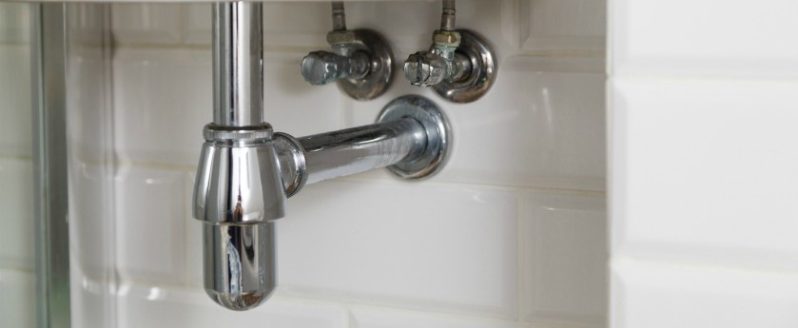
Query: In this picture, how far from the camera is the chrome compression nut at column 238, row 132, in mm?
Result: 1068 mm
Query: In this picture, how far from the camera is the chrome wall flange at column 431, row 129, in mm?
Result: 1277 mm
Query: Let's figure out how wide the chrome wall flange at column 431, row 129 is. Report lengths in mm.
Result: 68 mm
